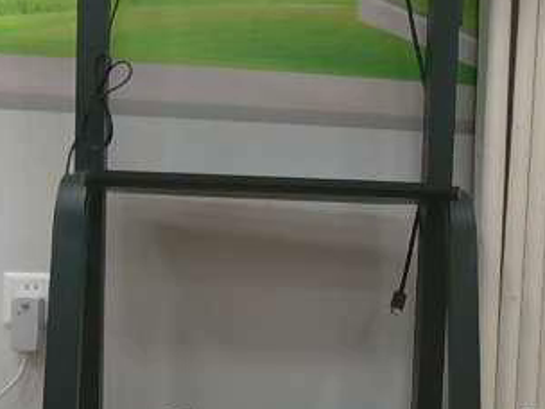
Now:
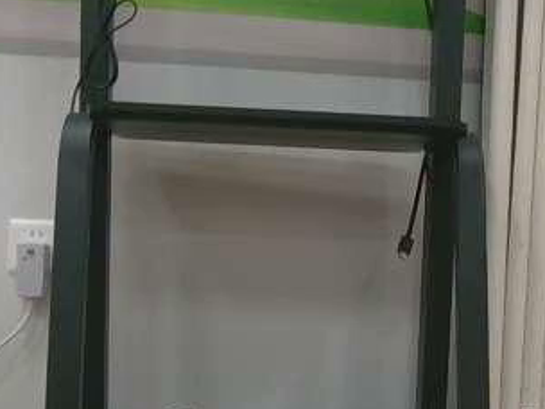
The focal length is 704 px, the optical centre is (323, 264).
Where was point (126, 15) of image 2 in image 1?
[121, 77]
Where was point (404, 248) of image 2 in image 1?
[397, 303]
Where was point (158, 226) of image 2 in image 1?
[153, 278]
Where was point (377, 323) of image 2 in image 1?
[371, 372]
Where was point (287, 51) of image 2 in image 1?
[282, 103]
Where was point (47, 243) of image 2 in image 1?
[42, 296]
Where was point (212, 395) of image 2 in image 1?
out of view
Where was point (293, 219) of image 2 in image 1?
[287, 270]
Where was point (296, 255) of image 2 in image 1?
[291, 305]
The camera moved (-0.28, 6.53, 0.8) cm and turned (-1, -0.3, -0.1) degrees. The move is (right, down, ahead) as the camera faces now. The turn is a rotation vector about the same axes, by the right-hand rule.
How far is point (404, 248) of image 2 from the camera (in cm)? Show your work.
In image 1: (397, 303)
Lens distortion: small
With the camera's turn undone = (397, 303) rotated by (1, 0.3, 0.1) degrees = (401, 291)
Parallax in y = 291 - 248 = 43 px
Pixels from centre = 291 - 264 = 27 px
Depth = (focal length * move down - pixels from centre * move ahead) / parallax = (704 * 6.53 - 27 * 0.8) / 43 = (4597.12 - 21.6) / 43 = 4575.52 / 43 = 106.4 cm
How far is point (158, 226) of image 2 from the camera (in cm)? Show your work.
In image 1: (153, 278)
Lens distortion: small
With the camera's turn undone = (153, 278) rotated by (1, 0.3, 0.1) degrees = (157, 265)
Parallax in y = 265 - 226 = 39 px
Pixels from centre = 265 - 264 = 1 px
Depth = (focal length * move down - pixels from centre * move ahead) / parallax = (704 * 6.53 - 1 * 0.8) / 39 = (4597.12 - 0.8) / 39 = 4596.32 / 39 = 117.9 cm
